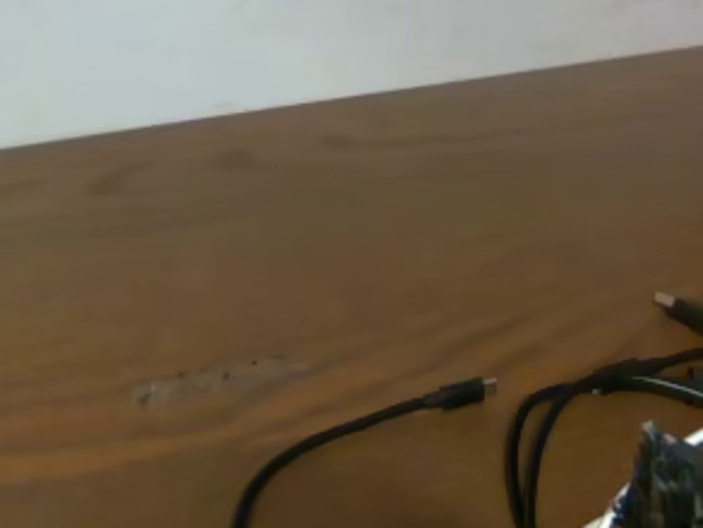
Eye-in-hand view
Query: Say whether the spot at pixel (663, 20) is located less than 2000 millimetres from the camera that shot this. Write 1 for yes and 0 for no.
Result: 1
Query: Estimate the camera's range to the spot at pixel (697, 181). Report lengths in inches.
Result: 20.5 inches
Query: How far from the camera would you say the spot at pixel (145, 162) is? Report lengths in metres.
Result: 0.554 metres
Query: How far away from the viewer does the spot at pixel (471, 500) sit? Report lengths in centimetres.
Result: 30.8 centimetres
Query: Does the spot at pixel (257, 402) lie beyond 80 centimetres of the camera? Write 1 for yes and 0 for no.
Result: 0
